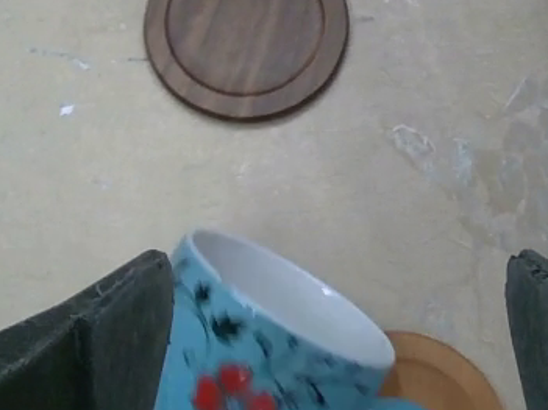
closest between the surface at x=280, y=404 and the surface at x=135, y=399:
surface at x=135, y=399
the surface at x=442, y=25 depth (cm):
30
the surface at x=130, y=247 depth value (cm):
29
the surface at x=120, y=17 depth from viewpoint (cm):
31
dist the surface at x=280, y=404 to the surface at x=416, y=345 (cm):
9
